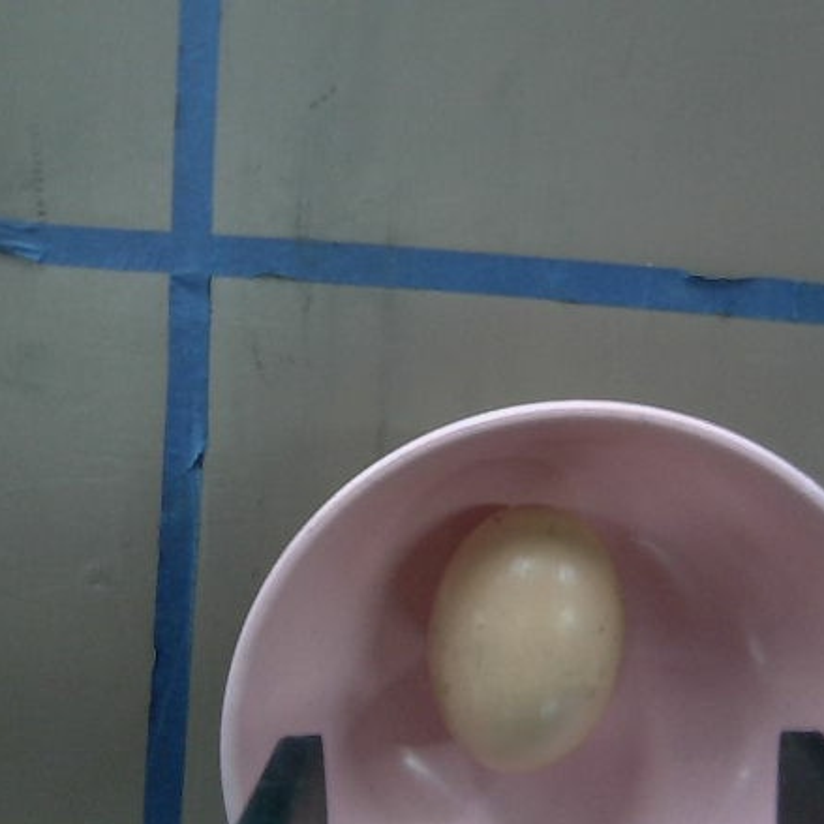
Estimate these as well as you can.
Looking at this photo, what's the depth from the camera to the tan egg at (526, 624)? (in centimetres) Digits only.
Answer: 18.1
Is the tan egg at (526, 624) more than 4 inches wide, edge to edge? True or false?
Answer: false
